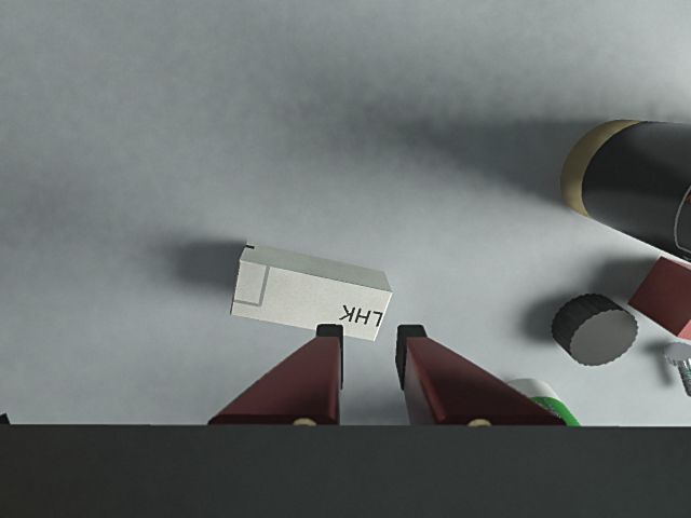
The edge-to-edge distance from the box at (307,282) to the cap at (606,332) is 4.1 inches.
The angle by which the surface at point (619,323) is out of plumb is 90 deg.
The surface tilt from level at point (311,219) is 0 deg.
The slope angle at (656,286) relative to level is 90 deg.
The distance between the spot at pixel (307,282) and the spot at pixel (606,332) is 6.3 inches.
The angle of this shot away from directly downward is 25 deg.
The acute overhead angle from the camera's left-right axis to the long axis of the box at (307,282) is 16 deg.
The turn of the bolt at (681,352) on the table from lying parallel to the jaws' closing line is 55 deg.
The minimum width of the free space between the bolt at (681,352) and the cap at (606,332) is 1.6 inches.
